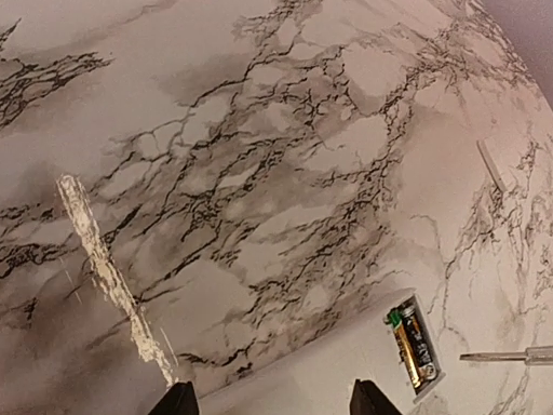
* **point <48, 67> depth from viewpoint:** 0.136 m
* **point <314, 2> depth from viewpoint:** 0.233 m
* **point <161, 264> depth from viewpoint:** 0.135 m
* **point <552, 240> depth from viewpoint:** 0.293 m
